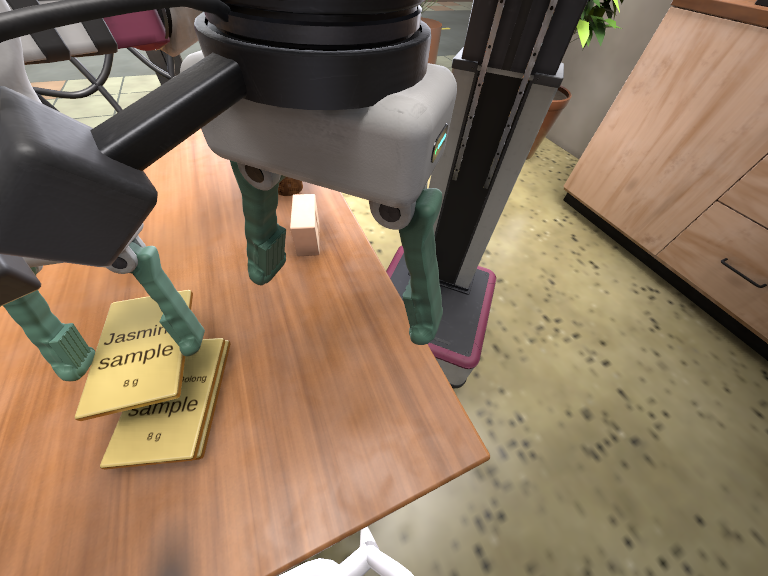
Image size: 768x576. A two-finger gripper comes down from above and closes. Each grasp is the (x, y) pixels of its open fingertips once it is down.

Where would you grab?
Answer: [[287, 229], [325, 228]]

